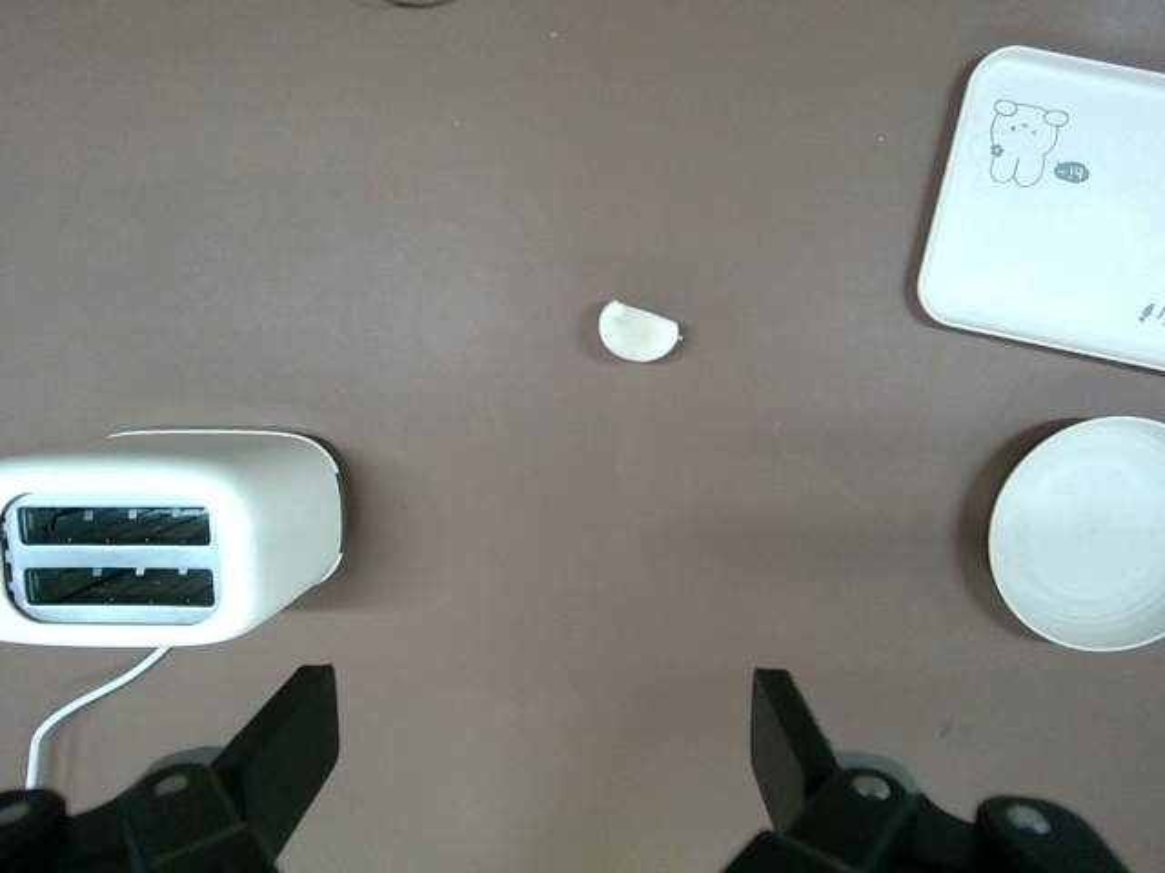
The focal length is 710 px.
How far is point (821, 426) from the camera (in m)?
0.600
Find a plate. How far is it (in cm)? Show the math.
Location: (1087, 533)
Edge pixels: (1076, 424), (1076, 648)
Apparent span = 648 - 424 = 224 px
Actual span ≈ 19.2 cm
Depth = focal length * actual span / apparent span = 710 * 19.2 / 224 = 60.9 cm
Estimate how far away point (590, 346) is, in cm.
59.7
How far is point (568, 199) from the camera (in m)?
0.582
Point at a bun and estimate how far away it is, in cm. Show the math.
Location: (638, 333)
Edge pixels: (598, 322), (674, 348)
Apparent span = sqrt((674 - 598)^2 + (348 - 322)^2) = 80 px
Actual span ≈ 6.4 cm
Depth = focal length * actual span / apparent span = 710 * 6.4 / 80 = 56.8 cm
